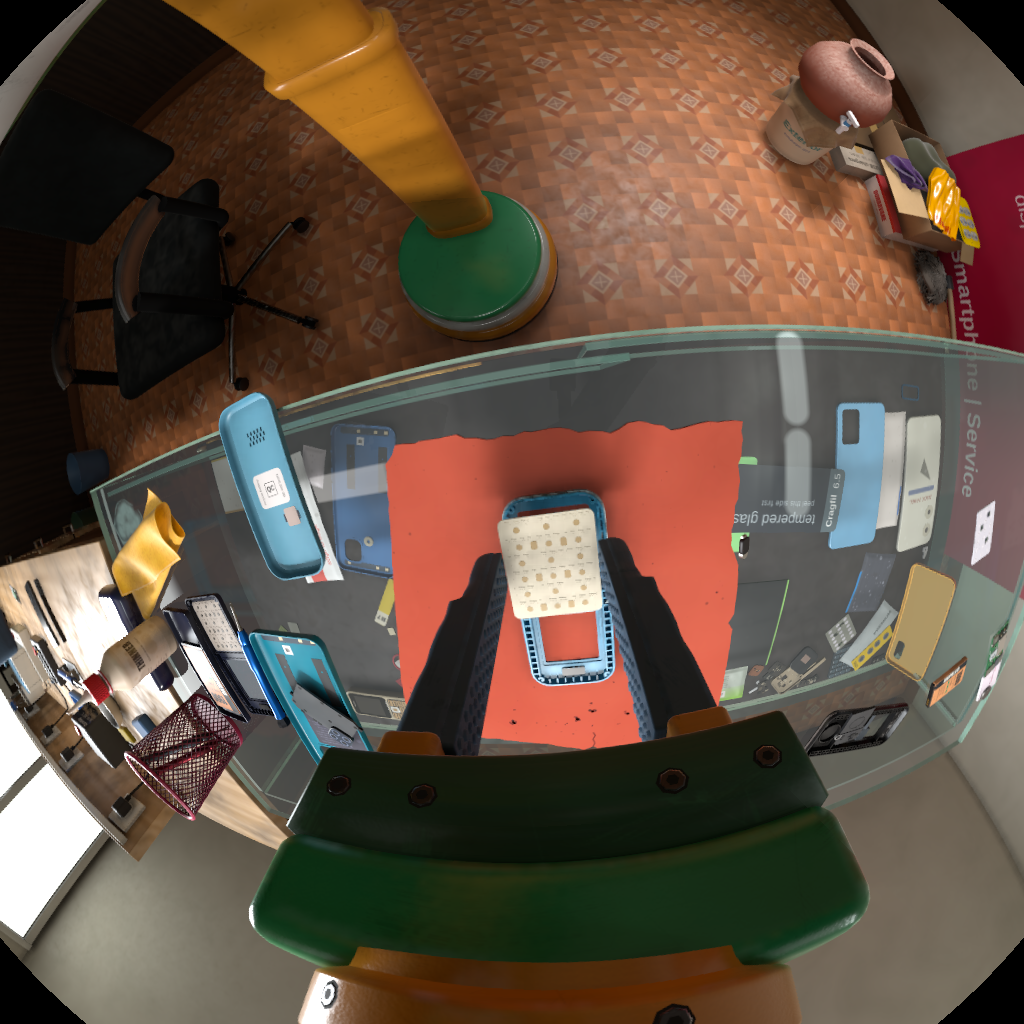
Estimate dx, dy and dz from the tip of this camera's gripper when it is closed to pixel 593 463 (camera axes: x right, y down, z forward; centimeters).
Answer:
(2.0, -4.4, 1.1)

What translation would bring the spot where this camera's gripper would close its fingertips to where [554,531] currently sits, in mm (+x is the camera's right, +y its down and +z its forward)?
(0, -14, -6)

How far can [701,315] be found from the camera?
0.947 m

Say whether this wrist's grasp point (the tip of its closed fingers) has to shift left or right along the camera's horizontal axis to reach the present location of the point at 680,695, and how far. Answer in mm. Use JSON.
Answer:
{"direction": "right", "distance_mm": 18}

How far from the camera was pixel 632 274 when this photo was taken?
0.939 metres

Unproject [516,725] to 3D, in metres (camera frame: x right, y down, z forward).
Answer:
(0.003, 0.139, 0.236)

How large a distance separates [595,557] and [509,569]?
0.036 m

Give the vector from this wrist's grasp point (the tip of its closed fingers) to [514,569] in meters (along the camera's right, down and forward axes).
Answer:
(-0.016, 0.002, 0.000)

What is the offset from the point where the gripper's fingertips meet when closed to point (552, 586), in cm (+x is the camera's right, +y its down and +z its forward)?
(0.0, 1.0, 0.2)

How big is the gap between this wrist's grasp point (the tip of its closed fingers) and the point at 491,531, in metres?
0.041

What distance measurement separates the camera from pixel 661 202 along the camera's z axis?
850 mm

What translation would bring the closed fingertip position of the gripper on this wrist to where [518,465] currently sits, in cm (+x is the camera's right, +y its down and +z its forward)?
(-1.4, -4.3, 1.6)

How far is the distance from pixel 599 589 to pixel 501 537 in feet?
0.156

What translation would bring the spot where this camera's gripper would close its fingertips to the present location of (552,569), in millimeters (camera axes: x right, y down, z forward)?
(0, 2, -1)

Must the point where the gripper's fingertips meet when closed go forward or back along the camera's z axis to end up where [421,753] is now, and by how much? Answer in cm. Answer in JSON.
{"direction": "back", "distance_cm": 10.0}

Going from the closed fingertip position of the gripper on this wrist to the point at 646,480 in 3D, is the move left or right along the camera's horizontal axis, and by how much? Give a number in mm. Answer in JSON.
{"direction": "right", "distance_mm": 45}

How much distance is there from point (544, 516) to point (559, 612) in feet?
0.148

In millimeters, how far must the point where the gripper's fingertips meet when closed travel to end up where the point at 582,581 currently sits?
15

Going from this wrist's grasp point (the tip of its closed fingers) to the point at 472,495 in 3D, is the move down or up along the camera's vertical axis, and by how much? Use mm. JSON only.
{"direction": "up", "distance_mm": 30}

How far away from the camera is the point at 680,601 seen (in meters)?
0.194
